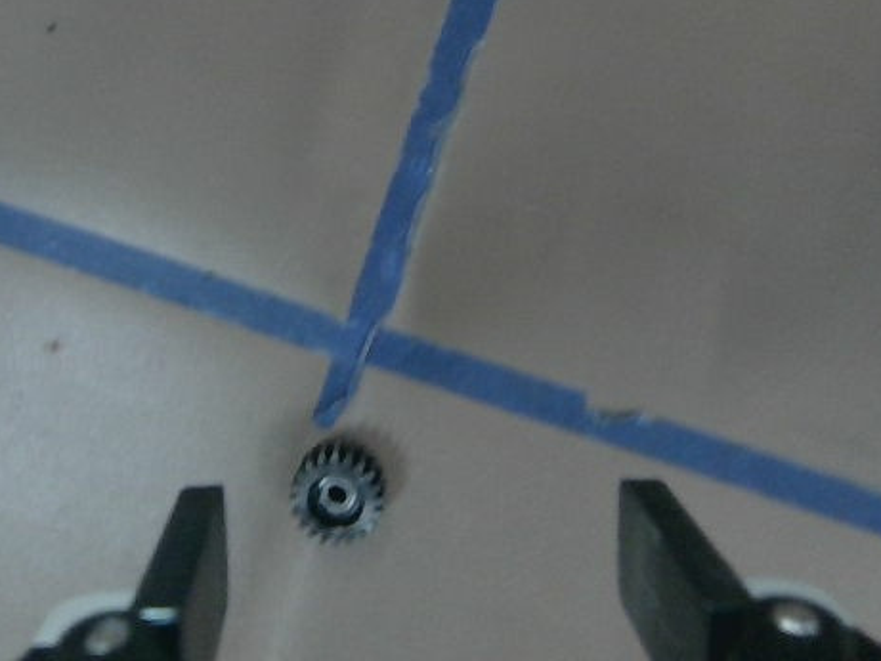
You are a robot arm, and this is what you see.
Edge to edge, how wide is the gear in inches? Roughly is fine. 1
